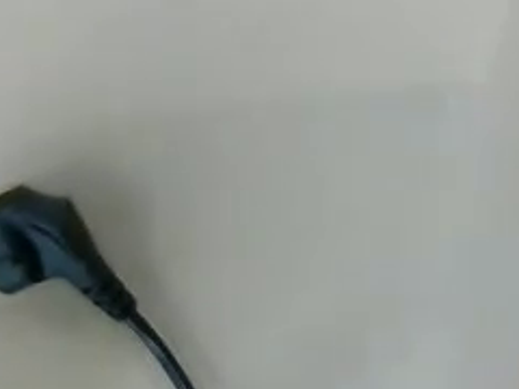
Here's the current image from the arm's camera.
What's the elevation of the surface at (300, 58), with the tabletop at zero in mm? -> about 0 mm
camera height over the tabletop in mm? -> about 316 mm
